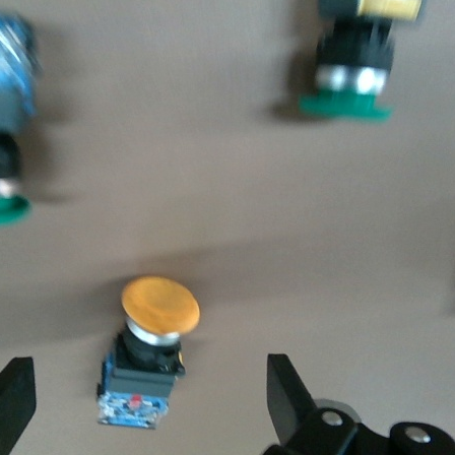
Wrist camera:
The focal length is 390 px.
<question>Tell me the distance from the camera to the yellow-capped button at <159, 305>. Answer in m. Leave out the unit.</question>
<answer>0.189</answer>
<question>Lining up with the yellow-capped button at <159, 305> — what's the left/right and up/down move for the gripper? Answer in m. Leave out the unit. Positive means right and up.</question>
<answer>+0.002, +0.017</answer>
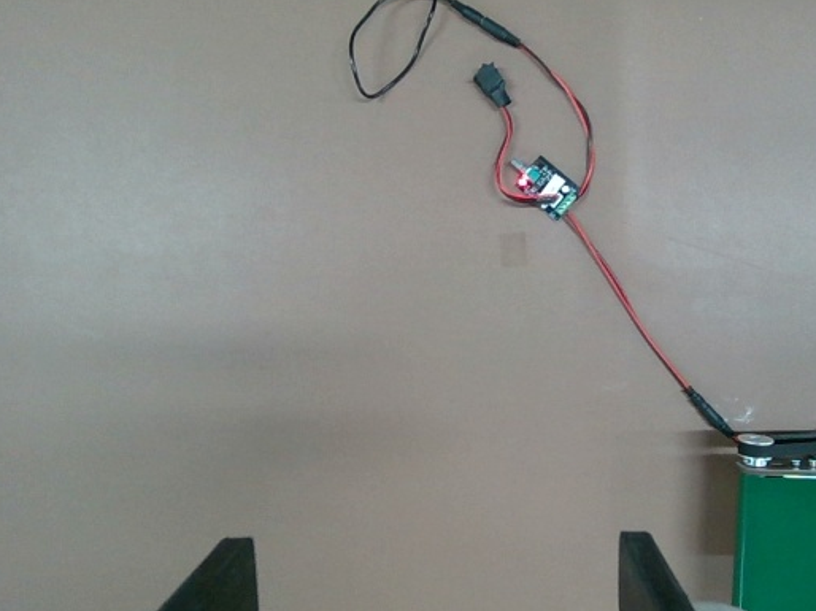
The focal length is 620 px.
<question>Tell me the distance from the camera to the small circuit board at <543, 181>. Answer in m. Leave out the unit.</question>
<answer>0.536</answer>
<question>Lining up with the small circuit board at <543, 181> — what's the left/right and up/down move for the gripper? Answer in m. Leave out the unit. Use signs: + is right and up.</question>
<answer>+0.065, +0.146</answer>
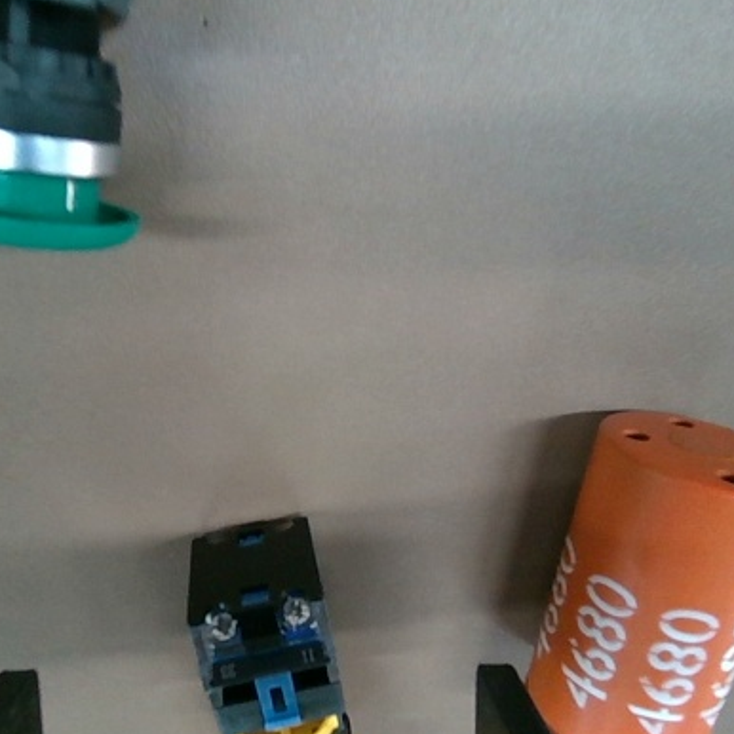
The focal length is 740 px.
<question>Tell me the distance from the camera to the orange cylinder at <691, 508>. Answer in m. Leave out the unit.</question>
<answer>0.151</answer>
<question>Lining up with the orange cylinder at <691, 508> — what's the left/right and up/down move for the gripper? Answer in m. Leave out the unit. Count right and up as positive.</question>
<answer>+0.089, +0.042</answer>
